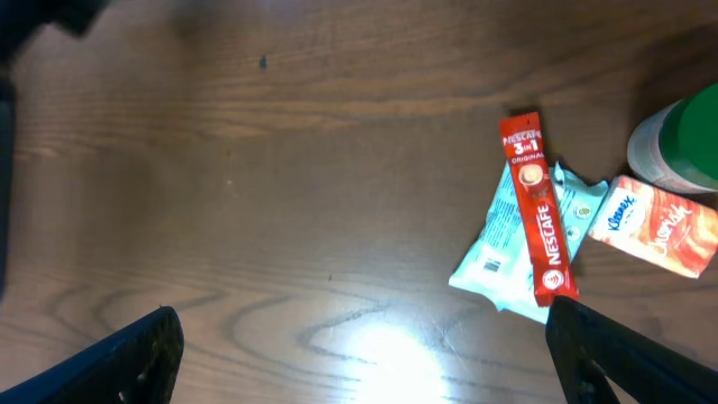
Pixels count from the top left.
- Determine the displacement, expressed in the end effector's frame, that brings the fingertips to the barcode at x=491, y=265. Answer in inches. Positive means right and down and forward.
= (4.5, 4.2, 7.3)
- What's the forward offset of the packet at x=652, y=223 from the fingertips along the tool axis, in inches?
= 6.6
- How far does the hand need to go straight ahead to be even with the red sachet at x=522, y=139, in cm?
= 21.8
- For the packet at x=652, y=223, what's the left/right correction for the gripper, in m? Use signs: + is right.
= 0.220
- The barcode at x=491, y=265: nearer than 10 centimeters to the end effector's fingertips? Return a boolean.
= False
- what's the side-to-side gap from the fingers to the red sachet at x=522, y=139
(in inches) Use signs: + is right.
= 5.3
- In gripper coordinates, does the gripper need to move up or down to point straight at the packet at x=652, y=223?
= down
